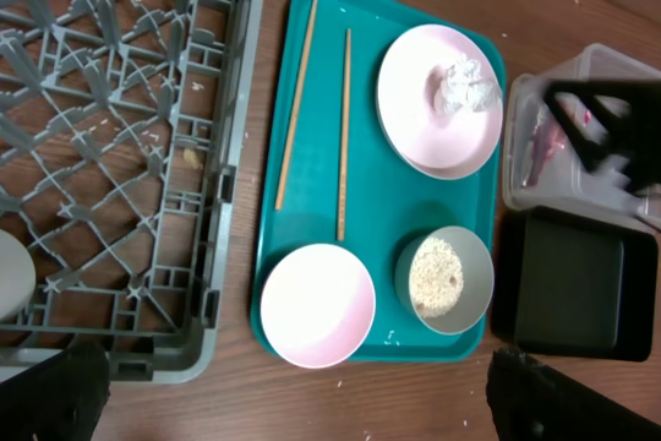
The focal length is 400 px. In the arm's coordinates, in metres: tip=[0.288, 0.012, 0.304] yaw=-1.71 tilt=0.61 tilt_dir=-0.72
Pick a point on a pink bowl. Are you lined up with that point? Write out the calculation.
Pink bowl: pixel (318, 288)
Spot straight below the gripper: (184, 271)
Offset right in the image ≈ 0.135 m
Offset up in the image ≈ -0.019 m
Image right, in the arm's axes = (cos(yaw), sin(yaw)) = (cos(-1.71), sin(-1.71)) = (-0.139, -0.990)
Image up, in the arm's axes = (-sin(yaw), cos(yaw)) = (0.990, -0.139)
Move = offset right × image right + offset up × image up = 0.135 × (-0.139, -0.990) + (-0.019) × (0.990, -0.139) = (-0.038, -0.131) m
Goal = tip + move = (0.288, 0.012) + (-0.038, -0.131) = (0.250, -0.119) m
Distance to move = √((-0.038)² + (-0.131)²) = 0.136 m
Lined up (within 0.02 m)? 0.136 ≥ 0.02, so no
